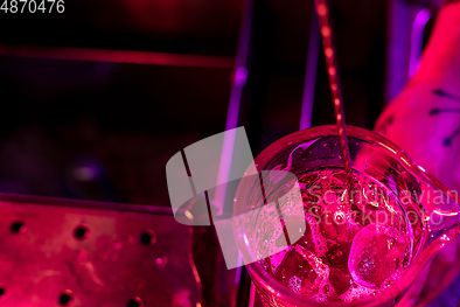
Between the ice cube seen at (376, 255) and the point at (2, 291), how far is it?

I get 20.6 cm.

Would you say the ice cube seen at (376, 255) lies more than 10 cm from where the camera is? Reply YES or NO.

YES

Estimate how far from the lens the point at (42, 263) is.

Estimated at 26.1 cm.

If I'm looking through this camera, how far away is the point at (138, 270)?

Looks like 25.9 cm.

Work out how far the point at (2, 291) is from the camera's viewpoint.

It's 25.5 cm away.

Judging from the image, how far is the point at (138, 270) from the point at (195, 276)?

I get 3.4 cm.

